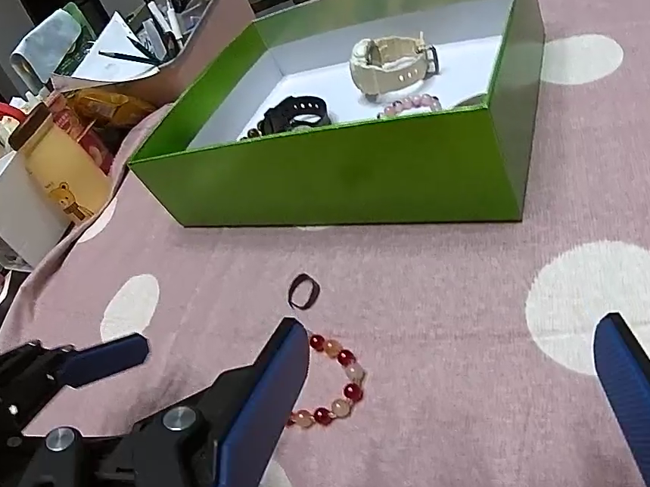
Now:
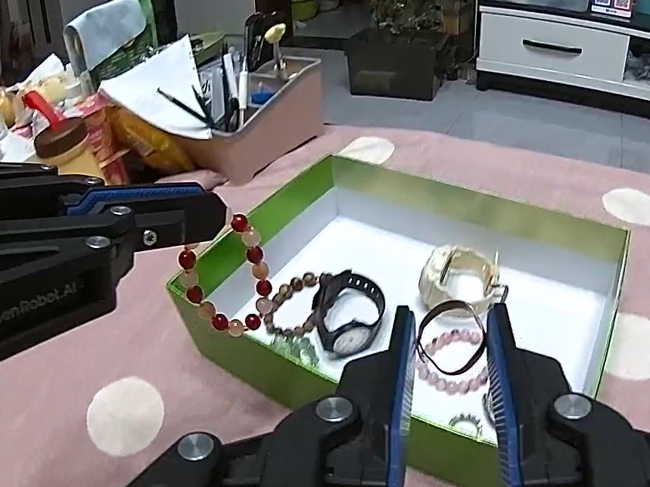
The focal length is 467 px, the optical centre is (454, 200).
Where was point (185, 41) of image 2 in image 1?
[116, 17]
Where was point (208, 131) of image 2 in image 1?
[155, 68]
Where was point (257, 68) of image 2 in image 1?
[185, 7]
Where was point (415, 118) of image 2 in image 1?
hidden
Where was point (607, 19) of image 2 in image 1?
out of view
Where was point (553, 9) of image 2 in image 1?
out of view
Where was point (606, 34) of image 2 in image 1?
out of view
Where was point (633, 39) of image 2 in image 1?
out of view
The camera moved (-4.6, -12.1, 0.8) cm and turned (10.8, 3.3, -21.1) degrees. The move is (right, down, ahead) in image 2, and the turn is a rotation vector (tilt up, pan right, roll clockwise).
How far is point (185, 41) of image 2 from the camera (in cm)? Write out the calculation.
Match in image 1: (116, 17)
Lens distortion: too large to triangulate
Depth ≈ 53.5 cm
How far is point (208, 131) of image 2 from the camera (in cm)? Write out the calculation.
Match in image 1: (155, 68)
Lens distortion: too large to triangulate
Depth ≈ 47.5 cm
